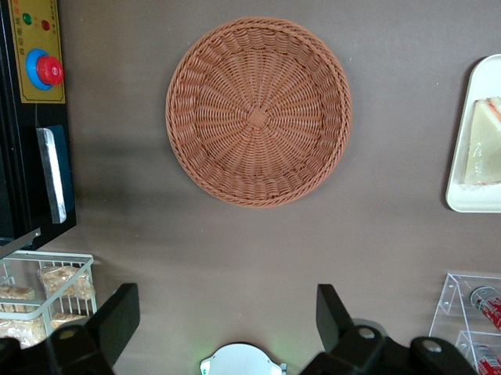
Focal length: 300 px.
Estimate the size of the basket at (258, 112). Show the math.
Real span ≈ 29.0 cm
Edge pixels: (258, 17), (258, 206)
Apparent span = 206 − 17 = 189 px
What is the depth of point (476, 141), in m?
0.514
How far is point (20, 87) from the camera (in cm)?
42.5
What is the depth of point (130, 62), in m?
0.515
